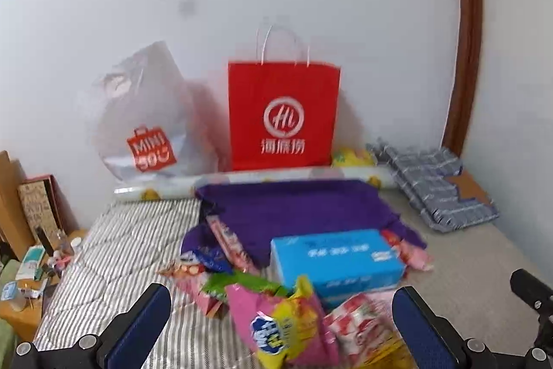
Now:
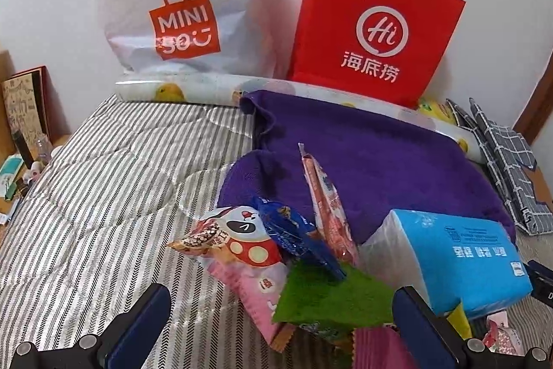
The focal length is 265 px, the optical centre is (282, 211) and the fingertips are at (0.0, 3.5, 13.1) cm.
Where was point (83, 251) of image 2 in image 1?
[111, 289]
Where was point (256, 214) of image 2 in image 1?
[193, 254]
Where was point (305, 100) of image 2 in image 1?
[236, 184]
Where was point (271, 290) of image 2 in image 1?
[202, 287]
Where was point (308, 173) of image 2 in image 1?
[215, 229]
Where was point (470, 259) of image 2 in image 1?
[322, 257]
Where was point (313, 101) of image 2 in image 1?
[241, 184]
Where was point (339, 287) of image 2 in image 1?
[227, 277]
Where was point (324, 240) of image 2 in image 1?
[227, 261]
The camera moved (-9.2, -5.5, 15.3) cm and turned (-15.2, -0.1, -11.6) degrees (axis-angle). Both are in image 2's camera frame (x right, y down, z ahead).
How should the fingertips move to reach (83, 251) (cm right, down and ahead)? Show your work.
In image 1: (111, 289)
Lens distortion: too large to triangulate
Depth ≈ 16.3 cm
Right of the camera ≈ -15.7 cm
Down from the camera ≈ 3.2 cm
From the fingertips = (right, down, depth) - fingertips = (-15.7, 3.2, 16.3) - (0.0, 3.5, 13.1) = (-15.7, -0.3, 3.2) cm
Between the fingers? no
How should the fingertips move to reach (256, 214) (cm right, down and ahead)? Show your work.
In image 1: (193, 254)
Lens distortion: too large to triangulate
Depth ≈ 15.4 cm
Right of the camera = (x - centre x) × depth / focal length = (256 - 282) × 15.4 / 265 = -1.5 cm
Down from the camera = (y - centre y) × depth / focal length = (214 - 211) × 15.4 / 265 = 0.2 cm
From the fingertips = (right, down, depth) - fingertips = (-1.5, 0.2, 15.4) - (0.0, 3.5, 13.1) = (-1.5, -3.3, 2.3) cm
Between the fingers? no
